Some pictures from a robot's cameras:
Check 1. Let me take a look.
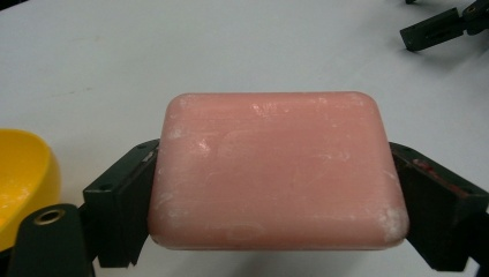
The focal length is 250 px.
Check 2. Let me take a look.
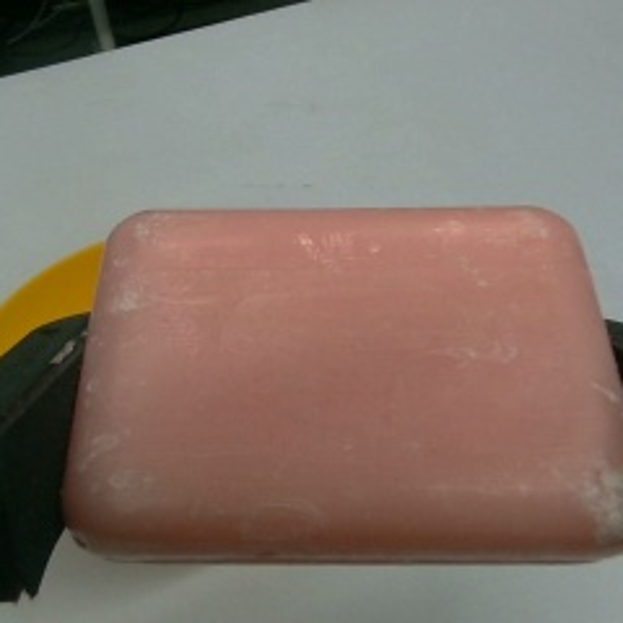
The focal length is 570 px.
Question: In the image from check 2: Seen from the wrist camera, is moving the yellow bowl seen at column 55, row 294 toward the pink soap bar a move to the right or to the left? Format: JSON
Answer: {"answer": "right"}

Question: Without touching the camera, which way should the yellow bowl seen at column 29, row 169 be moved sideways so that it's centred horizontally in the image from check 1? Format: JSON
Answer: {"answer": "right"}

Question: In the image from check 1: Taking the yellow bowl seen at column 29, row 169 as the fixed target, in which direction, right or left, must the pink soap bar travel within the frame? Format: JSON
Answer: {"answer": "left"}

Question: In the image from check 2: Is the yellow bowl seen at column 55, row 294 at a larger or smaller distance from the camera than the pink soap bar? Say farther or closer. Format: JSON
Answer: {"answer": "farther"}

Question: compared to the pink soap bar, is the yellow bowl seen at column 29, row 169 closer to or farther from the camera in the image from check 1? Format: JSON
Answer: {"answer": "farther"}

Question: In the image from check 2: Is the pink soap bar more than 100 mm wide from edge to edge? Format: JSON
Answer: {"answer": false}

